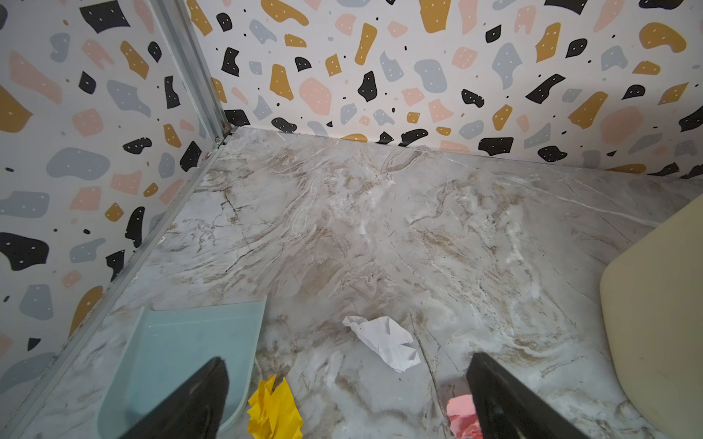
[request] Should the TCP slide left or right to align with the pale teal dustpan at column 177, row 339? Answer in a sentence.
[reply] To line up with the pale teal dustpan at column 177, row 339, the gripper must shift left.
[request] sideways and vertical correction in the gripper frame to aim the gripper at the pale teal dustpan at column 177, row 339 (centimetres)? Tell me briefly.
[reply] You'd move 17.1 cm to the left and 11.7 cm down.
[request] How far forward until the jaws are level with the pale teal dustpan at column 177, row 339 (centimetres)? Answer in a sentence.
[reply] Only counting the approach direction, the pale teal dustpan at column 177, row 339 is forward of the fingertip plane by 12.0 cm.
